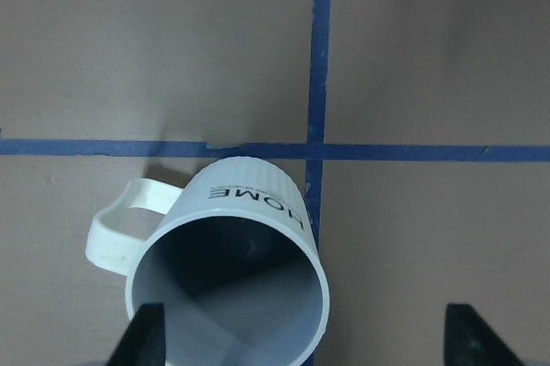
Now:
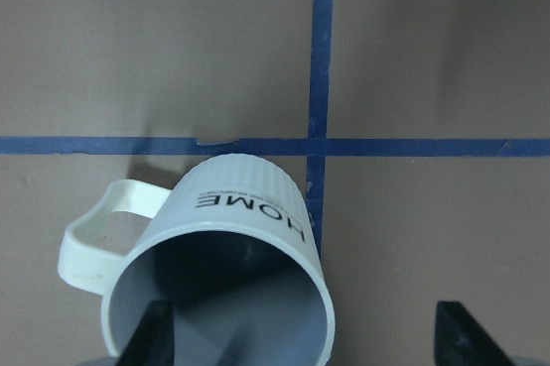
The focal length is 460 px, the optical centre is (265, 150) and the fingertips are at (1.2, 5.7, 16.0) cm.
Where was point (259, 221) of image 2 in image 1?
[264, 210]
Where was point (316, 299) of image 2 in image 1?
[313, 281]
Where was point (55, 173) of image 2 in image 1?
[77, 173]
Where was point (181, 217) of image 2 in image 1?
[195, 206]
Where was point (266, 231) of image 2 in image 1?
[270, 217]
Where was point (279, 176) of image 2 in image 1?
[281, 175]
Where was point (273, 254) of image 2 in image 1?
[275, 245]
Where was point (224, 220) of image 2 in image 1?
[234, 208]
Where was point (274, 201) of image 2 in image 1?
[277, 196]
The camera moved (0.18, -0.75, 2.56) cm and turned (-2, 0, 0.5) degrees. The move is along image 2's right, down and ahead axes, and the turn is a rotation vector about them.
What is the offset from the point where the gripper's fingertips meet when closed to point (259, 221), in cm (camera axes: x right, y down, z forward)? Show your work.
In image 1: (264, 210)
Lens distortion: small
With the camera's turn undone = (264, 210) rotated by (2, 0, -0.5) degrees = (264, 194)
Parallax in y = 194 − 221 = -27 px
Pixels from centre = 194 − 150 = 44 px
Depth = (focal length × move down − pixels from centre × move ahead) ÷ parallax = (460 × (-0.75) − 44 × 2.56) ÷ (-27) = (-345 − 112.64) ÷ (-27) = -457.64 ÷ (-27) = 16.9 cm
Right of the camera = (x − centre x) × depth ÷ focal length = (259 − 265) × 16.9 ÷ 460 = -0.2 cm
Down from the camera = (y − centre y) × depth ÷ focal length = (221 − 150) × 16.9 ÷ 460 = 2.6 cm
Offset = (right, down, depth) − fingertips = (-0.2, 2.6, 16.9) − (1.2, 5.7, 16.0) = (-1.4, -3.1, 0.9) cm
Would the fingertips close on that exact spot? no
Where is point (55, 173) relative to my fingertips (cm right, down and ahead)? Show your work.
In image 1: (77, 173)
Lens distortion: small
With the camera's turn undone = (77, 173) rotated by (2, 0, -0.5) degrees = (77, 159)
Parallax in x = 77 − 55 = 22 px
Pixels from centre = 77 − 265 = -188 px
Depth = (focal length × move right − pixels from centre × move ahead) ÷ parallax = (460 × 0.18 − (-188) × 2.56) ÷ 22 = (82.8 − (-481.28)) ÷ 22 = 564.08 ÷ 22 = 25.6 cm
Right of the camera = (x − centre x) × depth ÷ focal length = (55 − 265) × 25.6 ÷ 460 = -11.7 cm
Down from the camera = (y − centre y) × depth ÷ focal length = (173 − 150) × 25.6 ÷ 460 = 1.3 cm
Offset = (right, down, depth) − fingertips = (-11.7, 1.3, 25.6) − (1.2, 5.7, 16.0) = (-12.9, -4.4, 9.6) cm
Would the fingertips close on that exact spot? no
